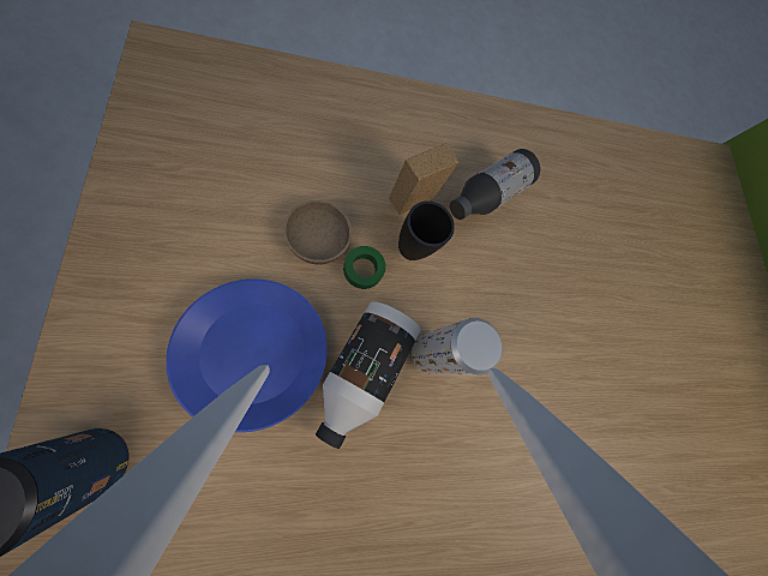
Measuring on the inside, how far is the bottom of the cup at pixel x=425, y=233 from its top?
7.2 centimetres

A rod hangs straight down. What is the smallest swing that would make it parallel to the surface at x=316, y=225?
90 deg

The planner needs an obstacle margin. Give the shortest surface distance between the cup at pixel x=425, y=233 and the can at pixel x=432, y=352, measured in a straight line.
9.2 centimetres

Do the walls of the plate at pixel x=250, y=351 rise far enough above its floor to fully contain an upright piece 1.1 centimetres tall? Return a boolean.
true

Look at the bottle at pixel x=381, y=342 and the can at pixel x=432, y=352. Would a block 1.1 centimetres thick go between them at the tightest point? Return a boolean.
false

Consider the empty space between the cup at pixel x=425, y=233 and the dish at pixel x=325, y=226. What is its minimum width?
6.3 centimetres

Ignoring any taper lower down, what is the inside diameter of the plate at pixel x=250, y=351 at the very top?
16.4 centimetres

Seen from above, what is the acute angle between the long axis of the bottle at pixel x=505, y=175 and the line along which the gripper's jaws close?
37 deg

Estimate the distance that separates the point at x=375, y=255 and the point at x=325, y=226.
7.8 centimetres

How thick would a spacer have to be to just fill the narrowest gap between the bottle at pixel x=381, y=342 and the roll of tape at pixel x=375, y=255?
2.7 centimetres

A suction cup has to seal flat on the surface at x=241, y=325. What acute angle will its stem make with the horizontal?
90 deg

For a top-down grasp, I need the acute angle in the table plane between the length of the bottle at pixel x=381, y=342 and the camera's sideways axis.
61 deg

